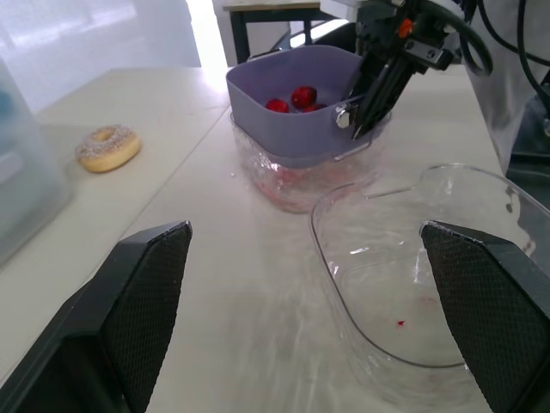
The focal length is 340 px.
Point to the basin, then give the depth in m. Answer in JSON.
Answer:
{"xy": [292, 181], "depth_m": 0.333}

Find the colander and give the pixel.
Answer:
(292, 120)

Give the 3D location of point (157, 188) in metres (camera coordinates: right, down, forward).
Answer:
(-0.145, -0.021, 0.414)

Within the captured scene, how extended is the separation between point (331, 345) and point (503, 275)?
19.4cm

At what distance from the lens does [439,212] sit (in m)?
0.320

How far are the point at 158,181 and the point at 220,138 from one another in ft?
0.376

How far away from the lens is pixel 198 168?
0.436 metres

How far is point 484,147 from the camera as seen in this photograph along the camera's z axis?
40.0 centimetres

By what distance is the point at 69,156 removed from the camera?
1.627ft

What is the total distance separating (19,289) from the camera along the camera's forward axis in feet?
1.024

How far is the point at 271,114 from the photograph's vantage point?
28.6 cm

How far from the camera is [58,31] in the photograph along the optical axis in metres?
0.789

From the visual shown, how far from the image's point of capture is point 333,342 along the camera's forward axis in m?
0.241

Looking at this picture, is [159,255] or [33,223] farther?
[33,223]

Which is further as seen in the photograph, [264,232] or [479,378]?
[264,232]

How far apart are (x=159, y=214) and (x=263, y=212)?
0.388ft

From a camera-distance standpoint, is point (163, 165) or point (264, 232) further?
point (163, 165)

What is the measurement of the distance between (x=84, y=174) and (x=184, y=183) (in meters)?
0.156

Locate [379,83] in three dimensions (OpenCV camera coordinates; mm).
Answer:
(83, -98, 272)
